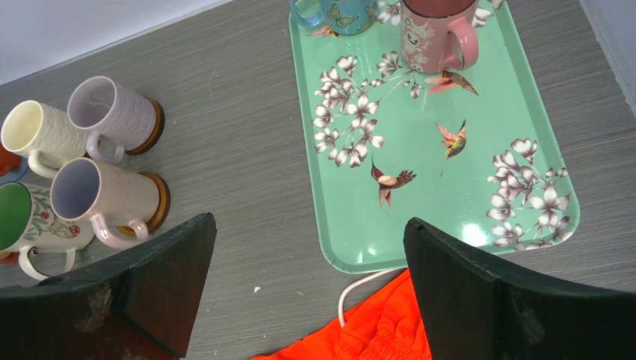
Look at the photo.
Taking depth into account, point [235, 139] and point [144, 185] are 15.7 cm apart.
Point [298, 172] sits 48.4 cm from the camera.
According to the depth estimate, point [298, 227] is 46.5 cm from the camera.
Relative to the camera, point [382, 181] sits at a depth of 44.4 cm.
